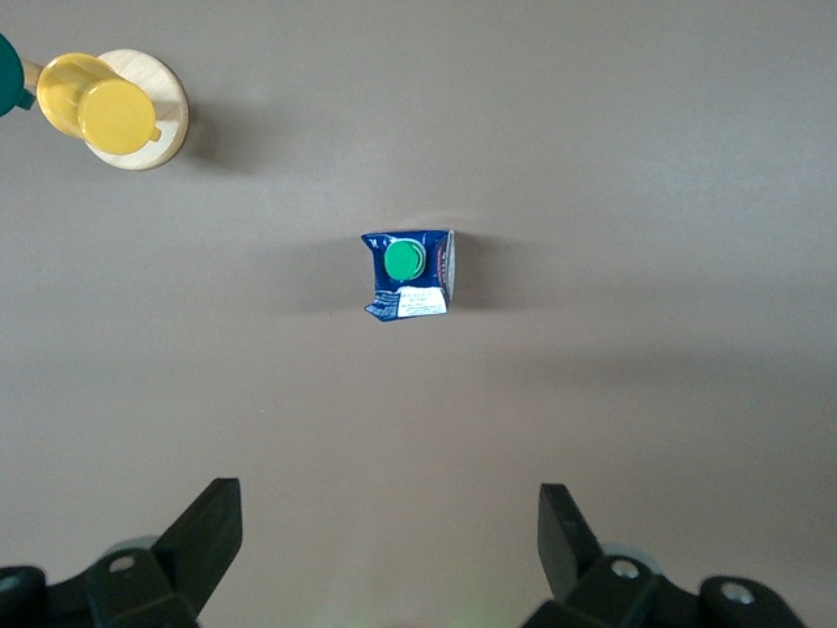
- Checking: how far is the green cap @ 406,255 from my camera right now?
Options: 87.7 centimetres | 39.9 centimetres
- 39.9 centimetres
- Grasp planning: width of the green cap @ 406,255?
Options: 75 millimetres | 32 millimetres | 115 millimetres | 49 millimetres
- 32 millimetres
